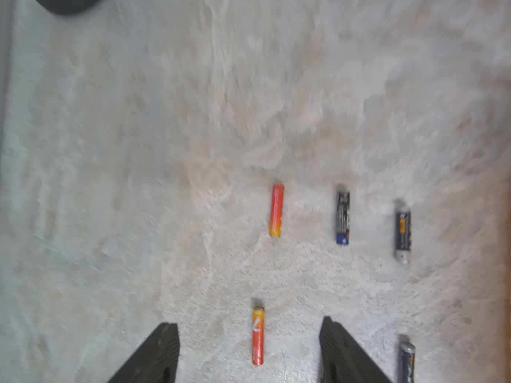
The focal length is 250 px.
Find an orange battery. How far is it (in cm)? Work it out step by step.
Pixel: (277, 202)
Edges: (274, 236), (279, 184)
Size in the image = sqrt((279 - 274)^2 + (236 - 184)^2) = 52 px
Real size: about 4.2 cm
Depth = focal length * real size / size in the image = 250 * 4.2 / 52 = 20.2 cm
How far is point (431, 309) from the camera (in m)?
0.195
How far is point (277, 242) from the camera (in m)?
0.219
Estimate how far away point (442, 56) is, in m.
0.205
